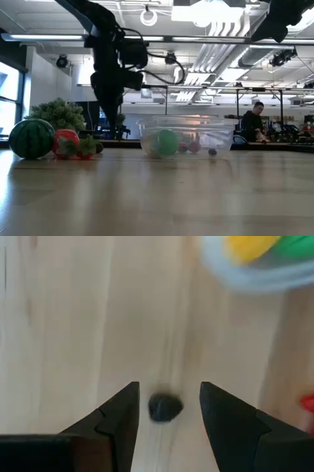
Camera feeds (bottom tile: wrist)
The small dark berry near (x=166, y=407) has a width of 2.9 centimetres.
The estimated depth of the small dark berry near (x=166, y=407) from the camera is 16.6 centimetres.
